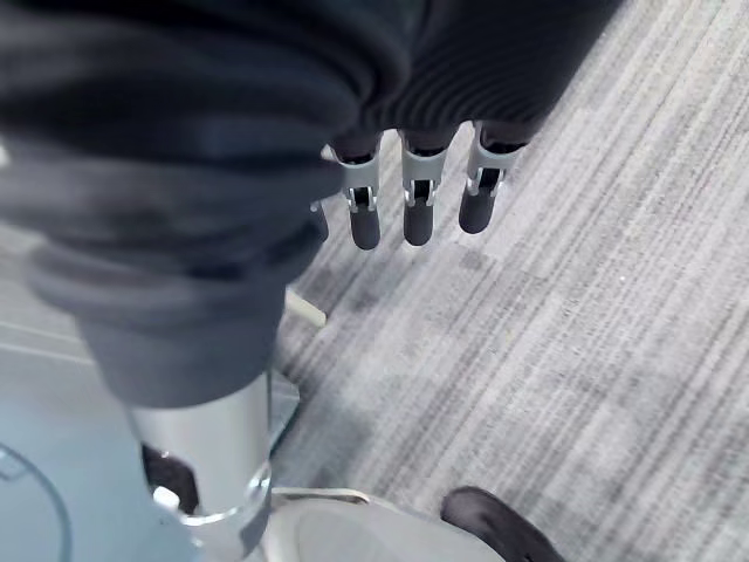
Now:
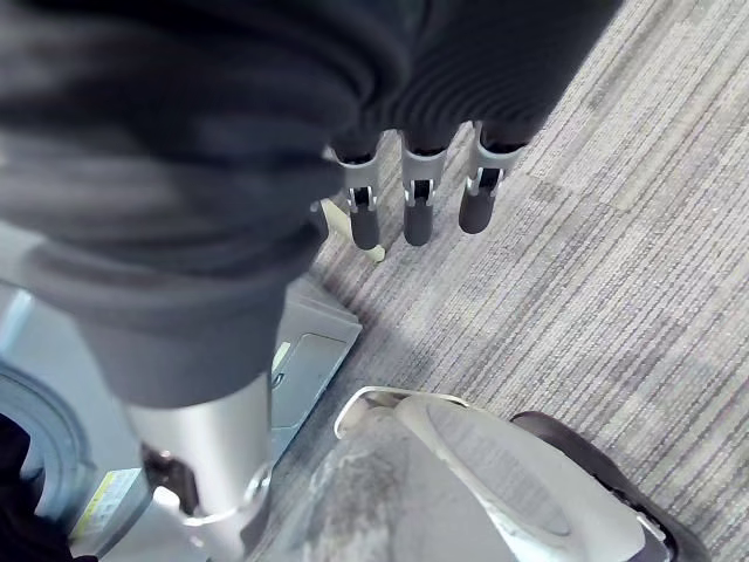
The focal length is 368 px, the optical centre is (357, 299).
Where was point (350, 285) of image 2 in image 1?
[291, 351]
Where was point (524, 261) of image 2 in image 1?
[457, 327]
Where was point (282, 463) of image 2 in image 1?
hidden
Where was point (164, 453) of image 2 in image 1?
on the gripper
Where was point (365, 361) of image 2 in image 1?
[304, 434]
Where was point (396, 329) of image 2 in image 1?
[335, 398]
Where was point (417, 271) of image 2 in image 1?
[357, 336]
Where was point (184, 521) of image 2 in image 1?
on the gripper
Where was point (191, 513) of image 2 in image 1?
on the gripper
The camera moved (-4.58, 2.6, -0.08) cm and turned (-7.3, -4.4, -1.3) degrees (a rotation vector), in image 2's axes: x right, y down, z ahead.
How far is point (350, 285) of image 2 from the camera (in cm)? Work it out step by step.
Same point in image 1: (291, 351)
Lens distortion: small
Corrected for the turn = (291, 351) rotated by (7.3, 4.4, 1.3) degrees = (320, 302)
Parallax in x = 320 - 350 = -30 px
Pixels from centre = 320 - 357 = -37 px
Depth = (focal length * move right - pixels from centre * move ahead) / parallax = (368 * (-4.58) - (-37) * (-0.08)) / (-30) = (-1685.44 - 2.96) / (-30) = -1688.4 / (-30) = 56.3 cm
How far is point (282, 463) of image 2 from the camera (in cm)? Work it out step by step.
Same point in image 1: hidden, so can't triangulate
Estimated depth: about 55.2 cm
